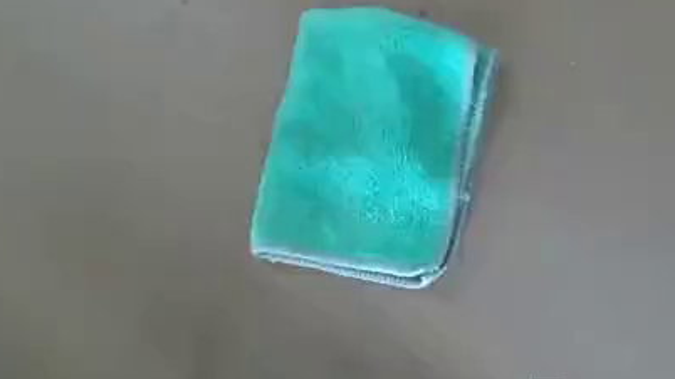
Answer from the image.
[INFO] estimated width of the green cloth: 4.5 inches
